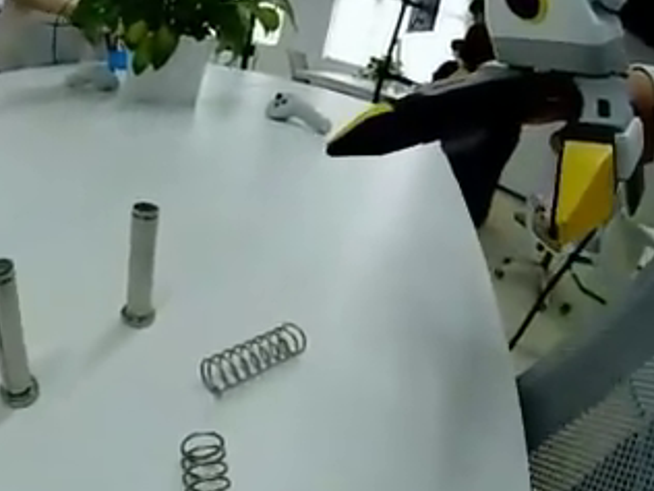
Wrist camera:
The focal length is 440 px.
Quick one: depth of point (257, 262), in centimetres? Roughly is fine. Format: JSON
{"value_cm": 28}
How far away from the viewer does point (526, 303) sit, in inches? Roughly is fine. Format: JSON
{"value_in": 98}
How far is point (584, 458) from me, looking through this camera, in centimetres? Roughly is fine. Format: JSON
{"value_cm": 19}
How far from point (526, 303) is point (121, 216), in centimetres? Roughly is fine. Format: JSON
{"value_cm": 263}
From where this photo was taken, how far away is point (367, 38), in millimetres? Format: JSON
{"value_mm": 5081}
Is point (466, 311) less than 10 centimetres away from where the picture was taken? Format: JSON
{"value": false}
